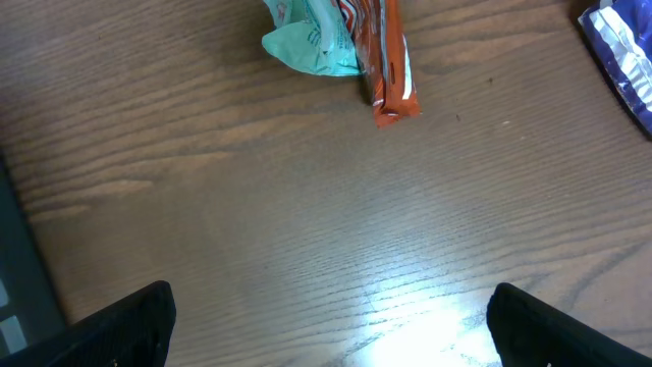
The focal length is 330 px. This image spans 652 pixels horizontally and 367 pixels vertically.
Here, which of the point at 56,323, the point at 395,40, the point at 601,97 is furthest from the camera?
the point at 56,323

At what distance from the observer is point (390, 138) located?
26.6cm

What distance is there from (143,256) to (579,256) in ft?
1.188

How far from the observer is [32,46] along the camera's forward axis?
0.905 feet

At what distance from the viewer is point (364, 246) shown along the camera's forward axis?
0.272 m

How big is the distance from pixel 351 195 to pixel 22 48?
303 millimetres

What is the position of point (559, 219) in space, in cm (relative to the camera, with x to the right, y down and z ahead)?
(18.6, 2.9, 26.3)

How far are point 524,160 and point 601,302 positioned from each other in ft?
0.434

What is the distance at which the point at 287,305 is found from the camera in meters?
0.279

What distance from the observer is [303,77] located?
26.6cm

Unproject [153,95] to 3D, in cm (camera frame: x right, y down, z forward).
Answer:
(-14.5, -7.4, 27.3)

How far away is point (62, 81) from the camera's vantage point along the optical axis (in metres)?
0.276

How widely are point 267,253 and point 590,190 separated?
265 millimetres

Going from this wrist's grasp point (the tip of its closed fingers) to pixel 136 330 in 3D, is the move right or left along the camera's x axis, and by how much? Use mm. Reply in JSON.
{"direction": "left", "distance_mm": 47}

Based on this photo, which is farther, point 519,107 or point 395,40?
point 519,107

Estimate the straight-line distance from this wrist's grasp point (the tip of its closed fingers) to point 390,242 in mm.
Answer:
184

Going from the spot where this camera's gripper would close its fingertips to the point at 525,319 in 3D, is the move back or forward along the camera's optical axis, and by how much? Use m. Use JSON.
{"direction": "back", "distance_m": 0.017}

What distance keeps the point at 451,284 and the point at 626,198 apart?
15.3cm

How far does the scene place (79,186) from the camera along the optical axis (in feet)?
0.922

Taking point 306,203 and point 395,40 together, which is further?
point 306,203

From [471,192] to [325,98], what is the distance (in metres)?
0.139

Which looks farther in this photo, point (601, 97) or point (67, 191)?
point (67, 191)

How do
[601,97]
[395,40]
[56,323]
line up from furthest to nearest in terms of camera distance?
1. [56,323]
2. [601,97]
3. [395,40]

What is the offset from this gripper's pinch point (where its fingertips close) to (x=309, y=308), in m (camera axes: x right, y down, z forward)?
(-0.015, 0.071, 0.183)

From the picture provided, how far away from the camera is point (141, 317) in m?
0.084

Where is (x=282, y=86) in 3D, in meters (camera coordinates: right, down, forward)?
(-0.037, -0.079, 0.267)

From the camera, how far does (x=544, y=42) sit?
255 mm
